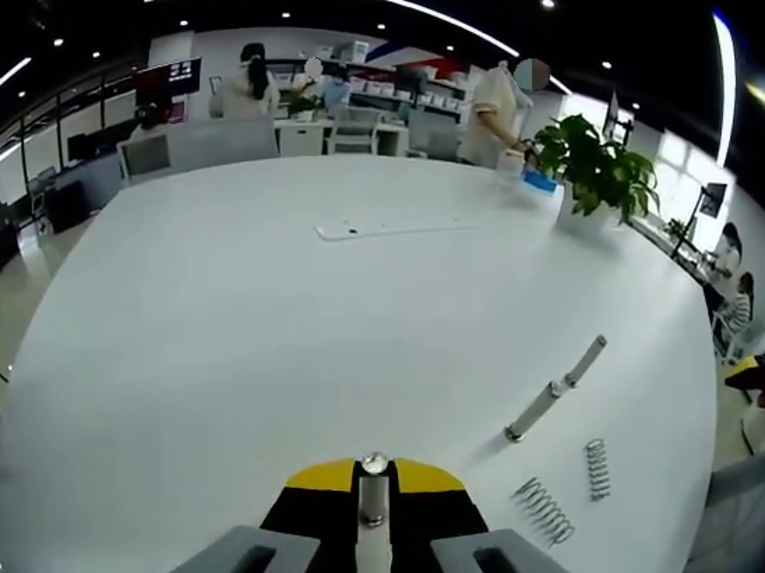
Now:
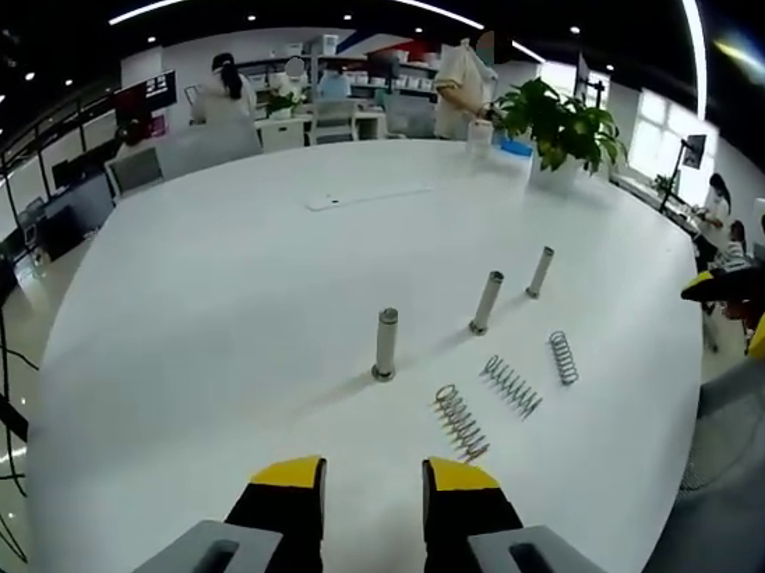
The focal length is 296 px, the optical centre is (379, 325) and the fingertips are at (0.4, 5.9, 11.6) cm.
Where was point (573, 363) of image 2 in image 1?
[606, 473]
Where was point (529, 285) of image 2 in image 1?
[569, 371]
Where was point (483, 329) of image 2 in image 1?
[519, 436]
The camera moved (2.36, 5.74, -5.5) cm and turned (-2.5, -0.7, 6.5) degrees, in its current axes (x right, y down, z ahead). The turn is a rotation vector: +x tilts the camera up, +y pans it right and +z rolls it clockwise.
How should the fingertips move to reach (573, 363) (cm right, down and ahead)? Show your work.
In image 1: (606, 473)
Lens distortion: too large to triangulate
Estimated depth ≈ 22.5 cm
Right of the camera ≈ 17.5 cm
Down from the camera ≈ 3.4 cm
Offset = (right, down, depth) - fingertips = (17.5, 3.4, 22.5) - (0.4, 5.9, 11.6) = (17.1, -2.5, 10.9) cm
Between the fingers? no
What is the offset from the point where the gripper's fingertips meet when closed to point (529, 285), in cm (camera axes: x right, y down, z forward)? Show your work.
In image 1: (569, 371)
Lens distortion: too large to triangulate
Estimated depth ≈ 29.3 cm
Right of the camera ≈ 16.5 cm
Down from the camera ≈ -4.5 cm
Offset = (right, down, depth) - fingertips = (16.5, -4.5, 29.3) - (0.4, 5.9, 11.6) = (16.1, -10.4, 17.7) cm
Between the fingers? no
